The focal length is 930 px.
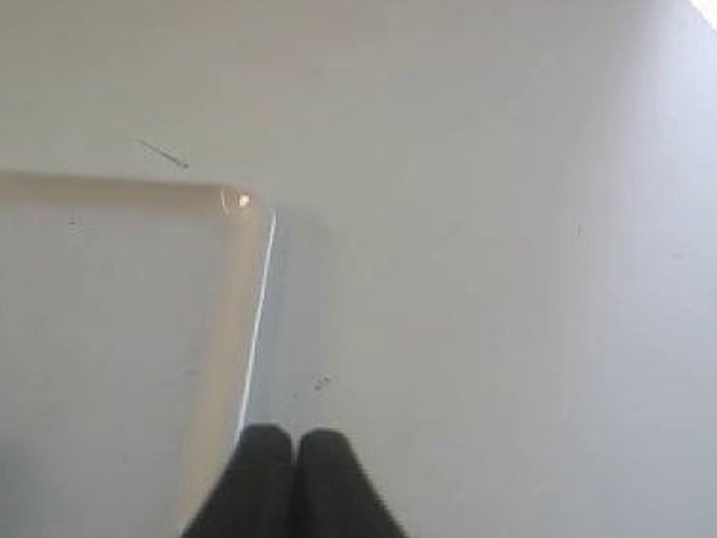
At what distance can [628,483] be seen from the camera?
32.9 centimetres

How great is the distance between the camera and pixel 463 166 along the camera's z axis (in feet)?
1.591

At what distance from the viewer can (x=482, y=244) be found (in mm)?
432

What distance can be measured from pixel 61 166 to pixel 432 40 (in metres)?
0.263

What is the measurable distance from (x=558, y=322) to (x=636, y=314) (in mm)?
34

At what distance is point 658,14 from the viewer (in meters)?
0.657

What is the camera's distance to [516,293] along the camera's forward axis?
0.406m

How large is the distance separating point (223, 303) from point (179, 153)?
0.125 metres

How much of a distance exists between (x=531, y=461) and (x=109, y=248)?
202mm

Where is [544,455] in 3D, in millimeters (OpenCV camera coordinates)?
(65, 65, 337)

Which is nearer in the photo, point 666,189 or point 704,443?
point 704,443

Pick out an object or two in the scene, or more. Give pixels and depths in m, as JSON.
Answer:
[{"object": "tray", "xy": [69, 261], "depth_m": 0.402}]

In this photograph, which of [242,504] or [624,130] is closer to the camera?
[242,504]

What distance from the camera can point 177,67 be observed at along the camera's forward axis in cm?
55.7

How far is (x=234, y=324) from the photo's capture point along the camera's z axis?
0.377 metres

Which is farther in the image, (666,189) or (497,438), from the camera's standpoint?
(666,189)

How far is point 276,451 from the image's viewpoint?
4.27 inches

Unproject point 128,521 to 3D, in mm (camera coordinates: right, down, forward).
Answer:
(-74, 81, 301)
